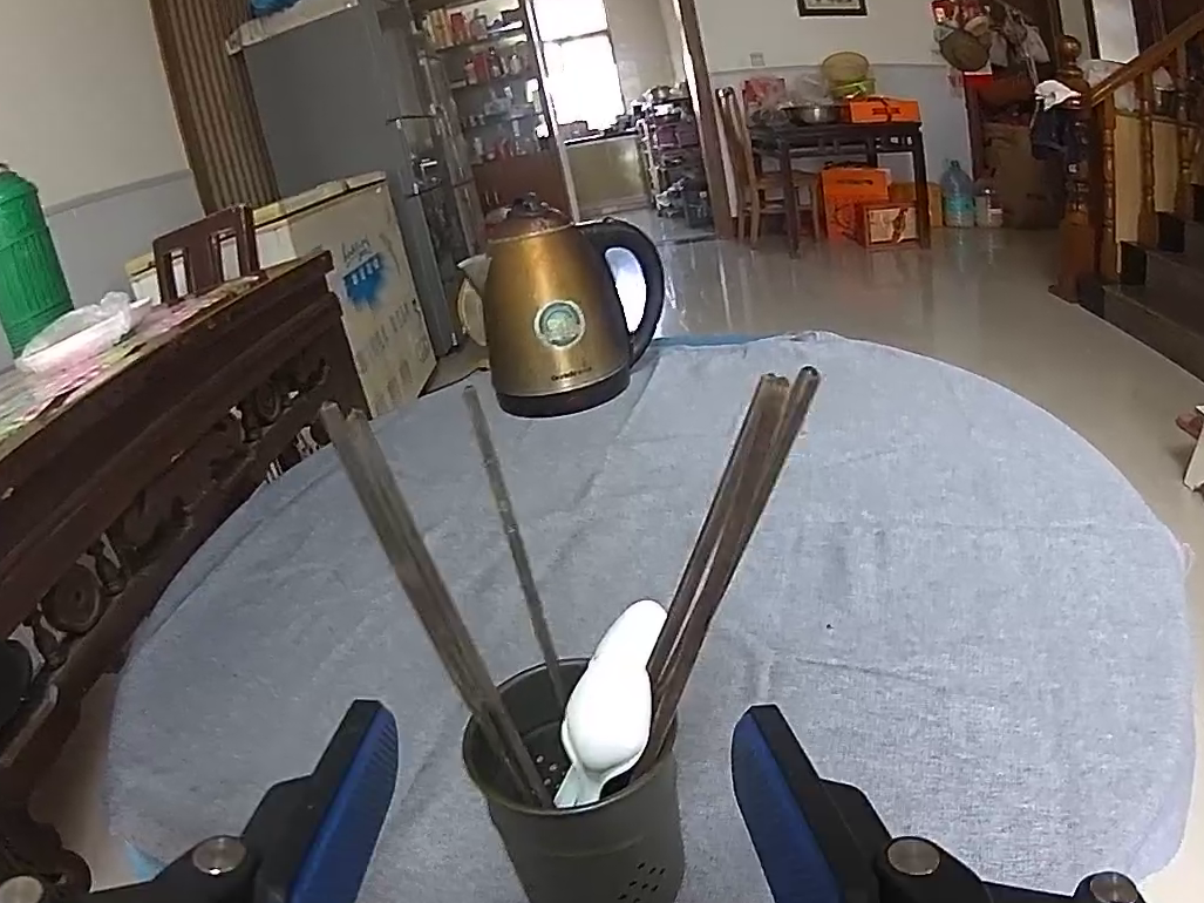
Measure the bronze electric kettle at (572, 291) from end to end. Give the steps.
Physical size ≈ 20.9 cm
Edge pixels: (563, 414), (578, 224)
Apparent size = √((578 - 563)² + (414 - 224)²) = 191 px
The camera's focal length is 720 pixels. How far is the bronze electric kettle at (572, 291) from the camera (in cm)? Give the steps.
Distance = focal length × physical size / apparent size = 720 × 20.9 / 191 = 78.8 cm
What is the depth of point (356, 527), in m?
0.653
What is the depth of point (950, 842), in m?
0.275
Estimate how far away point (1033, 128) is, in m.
2.210
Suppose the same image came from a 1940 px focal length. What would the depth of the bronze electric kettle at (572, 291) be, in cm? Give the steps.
Distance = focal length × physical size / apparent size = 1940 × 20.9 / 191 = 212.3 cm
